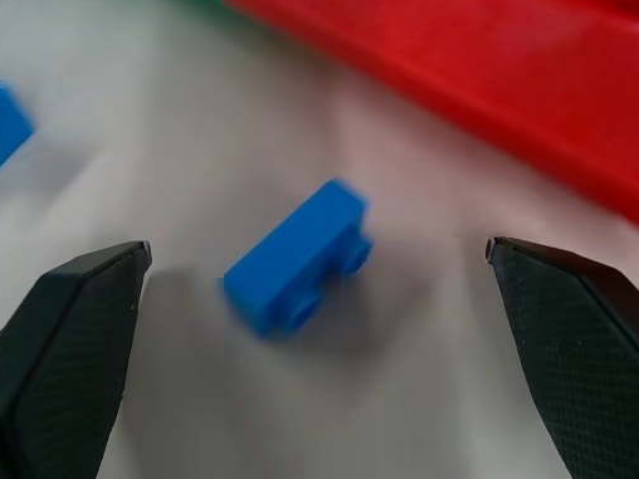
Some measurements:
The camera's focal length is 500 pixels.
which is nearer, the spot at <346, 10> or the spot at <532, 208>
The spot at <346, 10>

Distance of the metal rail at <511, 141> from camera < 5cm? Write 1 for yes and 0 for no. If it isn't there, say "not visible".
not visible

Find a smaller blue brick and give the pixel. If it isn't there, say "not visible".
<293, 258>

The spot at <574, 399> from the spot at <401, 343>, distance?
3.3cm

